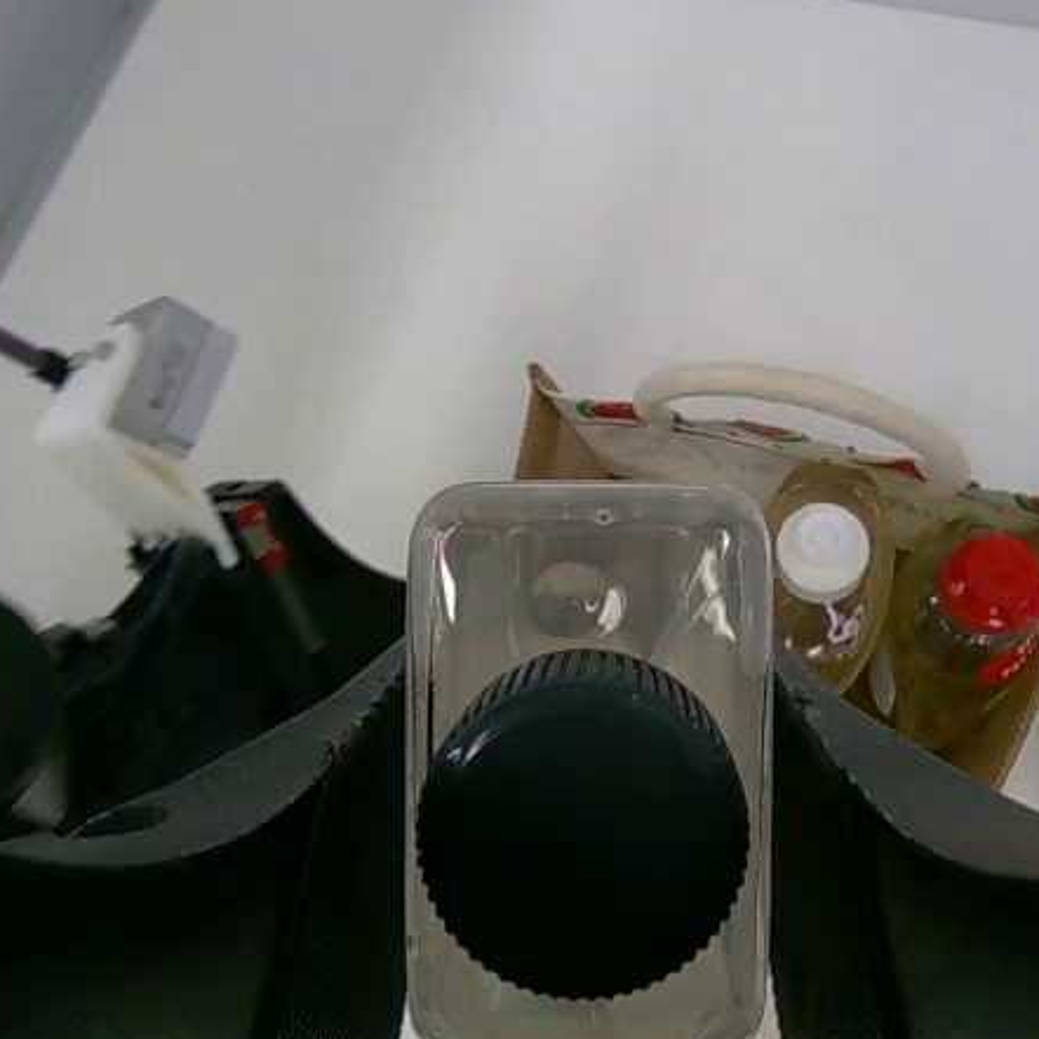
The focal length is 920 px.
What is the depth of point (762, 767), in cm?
11.3
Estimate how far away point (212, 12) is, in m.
0.68
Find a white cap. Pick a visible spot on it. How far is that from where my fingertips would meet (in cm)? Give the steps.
Where the fingertips would meet: at (590, 636), depth ≈ 14.9 cm
White cap: at (823, 555), depth ≈ 30.1 cm
Ahead = object depth - fingertip depth = 30.1 - 14.9 = 15.2 cm
Right of the fingertips ≈ 7.3 cm
Down from the fingertips ≈ -0.5 cm
Total distance = √(ahead² + right² + down²) = √(15.2² + 7.3² + (-0.5)²) = 16.9 cm
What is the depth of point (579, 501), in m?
0.13
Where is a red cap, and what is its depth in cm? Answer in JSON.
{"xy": [990, 586], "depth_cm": 27.4}
